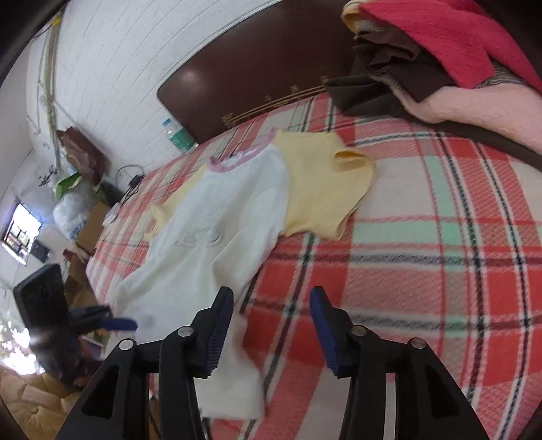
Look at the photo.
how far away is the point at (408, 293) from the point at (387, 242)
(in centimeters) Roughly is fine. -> Roughly 5 cm
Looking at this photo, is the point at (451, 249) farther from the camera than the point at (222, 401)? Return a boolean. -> False
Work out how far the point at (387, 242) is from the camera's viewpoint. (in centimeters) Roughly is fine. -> Roughly 15 cm
